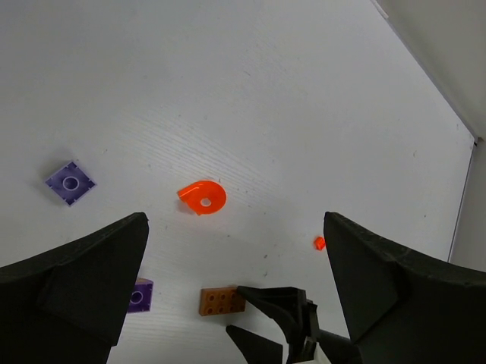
- In a left-right flipped copy of this picture, which side would the orange-brown brick near (x=218, y=301) be on relative to the purple lego near (x=70, y=182), left or right?
A: right B: left
- B
- If the picture were rotated 90 degrees to the right, would the purple lego near (x=70, y=182) sit above or below the orange-brown brick near (x=218, y=301)?
A: below B: above
- B
- If objects were handed over in order from the top of the image to the bottom, which of the purple lego near (x=70, y=182) or the orange-brown brick near (x=218, y=301) would be handed over last?
A: the orange-brown brick B: the purple lego
- A
